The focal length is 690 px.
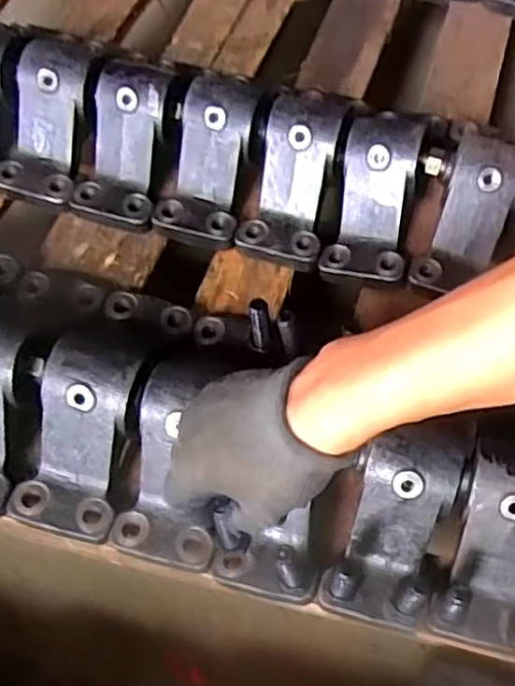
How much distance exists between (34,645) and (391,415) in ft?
1.444

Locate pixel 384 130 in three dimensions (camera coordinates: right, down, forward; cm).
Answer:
(11.6, -18.7, 64.7)

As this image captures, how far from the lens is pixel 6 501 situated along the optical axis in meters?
0.535

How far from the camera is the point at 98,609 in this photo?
0.618m

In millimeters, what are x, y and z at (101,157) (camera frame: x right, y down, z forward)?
(-148, -174, 712)

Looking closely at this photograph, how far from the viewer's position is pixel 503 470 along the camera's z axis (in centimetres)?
46.8

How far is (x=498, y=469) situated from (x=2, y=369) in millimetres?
375

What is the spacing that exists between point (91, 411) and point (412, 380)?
0.902 ft

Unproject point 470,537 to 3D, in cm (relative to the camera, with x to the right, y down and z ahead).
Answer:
(15.6, 14.2, 47.6)

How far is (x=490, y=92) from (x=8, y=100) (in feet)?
1.720

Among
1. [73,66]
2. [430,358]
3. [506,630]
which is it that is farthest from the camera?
[73,66]

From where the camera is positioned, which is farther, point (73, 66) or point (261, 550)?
point (73, 66)

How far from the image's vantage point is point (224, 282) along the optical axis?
0.674 metres

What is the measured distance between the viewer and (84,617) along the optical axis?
0.614 metres

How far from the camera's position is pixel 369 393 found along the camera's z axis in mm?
347

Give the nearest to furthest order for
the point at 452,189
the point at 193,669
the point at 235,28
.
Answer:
the point at 193,669
the point at 452,189
the point at 235,28

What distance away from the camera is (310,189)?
2.221 ft

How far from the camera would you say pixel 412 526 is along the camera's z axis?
481 millimetres

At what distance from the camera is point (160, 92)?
0.687 meters

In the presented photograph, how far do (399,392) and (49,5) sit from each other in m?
1.094

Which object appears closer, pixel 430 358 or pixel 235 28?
pixel 430 358

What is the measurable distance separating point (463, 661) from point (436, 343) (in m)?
0.345

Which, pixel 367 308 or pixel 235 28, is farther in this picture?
pixel 235 28
